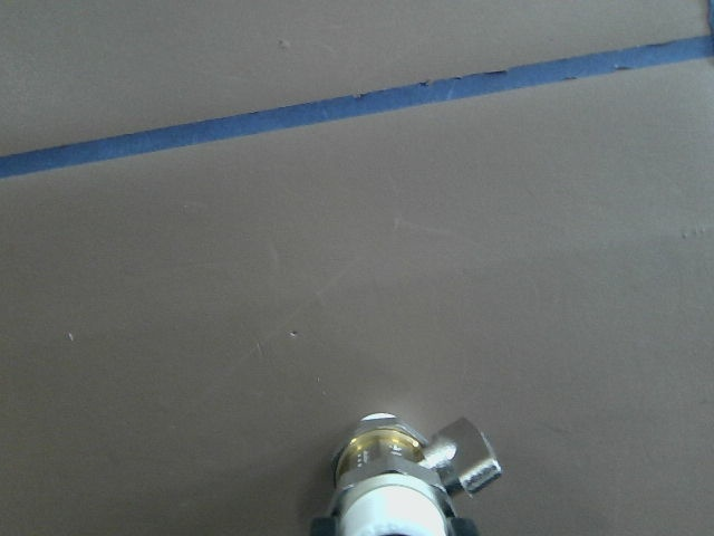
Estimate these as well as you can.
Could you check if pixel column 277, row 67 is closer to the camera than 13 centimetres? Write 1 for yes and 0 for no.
0
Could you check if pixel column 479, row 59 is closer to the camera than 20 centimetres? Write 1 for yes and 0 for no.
0
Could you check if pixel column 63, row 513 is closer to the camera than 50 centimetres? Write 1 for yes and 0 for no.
1
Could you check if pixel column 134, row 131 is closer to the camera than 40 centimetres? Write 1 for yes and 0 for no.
1
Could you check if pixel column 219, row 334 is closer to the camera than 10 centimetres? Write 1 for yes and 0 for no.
0
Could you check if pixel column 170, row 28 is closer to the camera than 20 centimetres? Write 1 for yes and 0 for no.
0
